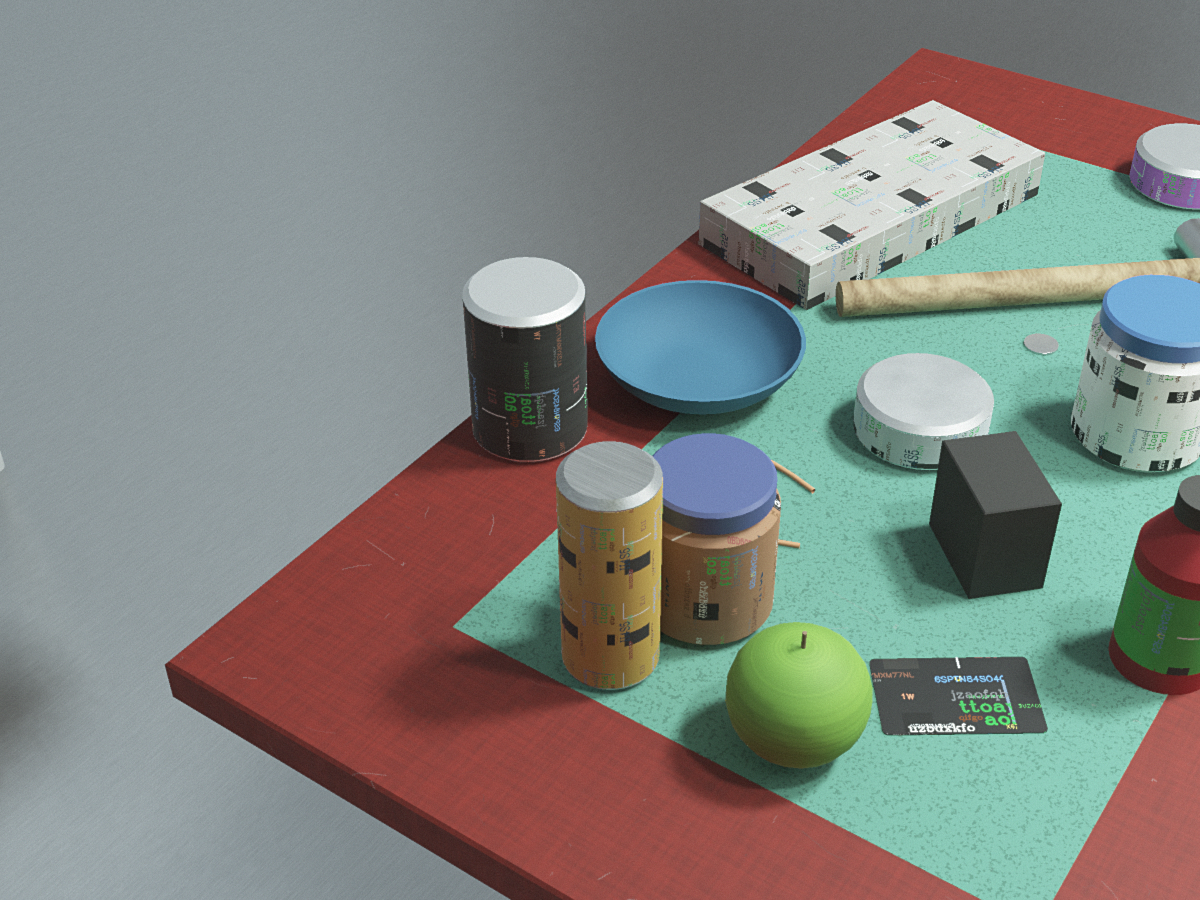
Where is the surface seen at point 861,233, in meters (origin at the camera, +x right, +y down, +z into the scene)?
(0.187, -0.154, 1.143)

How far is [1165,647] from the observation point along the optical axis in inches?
32.72

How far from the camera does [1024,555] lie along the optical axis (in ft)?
2.93

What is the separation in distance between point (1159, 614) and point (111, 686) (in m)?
1.31

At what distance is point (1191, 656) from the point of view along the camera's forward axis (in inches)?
32.75

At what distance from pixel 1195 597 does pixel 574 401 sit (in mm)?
380

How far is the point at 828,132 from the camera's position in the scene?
1.34 meters

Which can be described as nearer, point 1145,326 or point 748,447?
point 748,447

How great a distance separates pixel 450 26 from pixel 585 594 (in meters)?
2.55

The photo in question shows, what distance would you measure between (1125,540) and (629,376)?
32.9 centimetres

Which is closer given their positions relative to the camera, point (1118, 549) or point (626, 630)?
point (626, 630)

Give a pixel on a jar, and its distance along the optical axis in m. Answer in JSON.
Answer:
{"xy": [717, 538], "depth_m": 0.830}

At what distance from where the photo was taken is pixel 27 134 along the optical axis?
2.84 metres

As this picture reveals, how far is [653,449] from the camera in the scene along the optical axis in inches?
39.99

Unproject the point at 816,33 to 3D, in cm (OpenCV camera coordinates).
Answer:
(42.3, -81.4, 313.3)

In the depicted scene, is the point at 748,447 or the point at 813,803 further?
the point at 748,447

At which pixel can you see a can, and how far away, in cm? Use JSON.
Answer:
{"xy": [919, 408], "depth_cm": 98.9}

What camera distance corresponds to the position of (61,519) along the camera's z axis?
2034 millimetres

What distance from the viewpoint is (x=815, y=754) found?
0.78 meters
